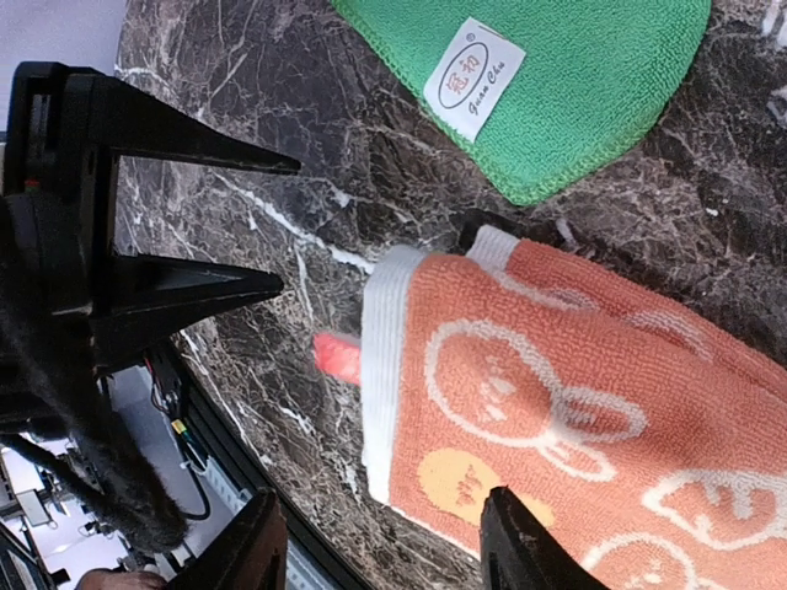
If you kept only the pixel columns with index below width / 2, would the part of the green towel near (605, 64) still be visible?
no
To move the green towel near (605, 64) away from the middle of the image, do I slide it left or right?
right
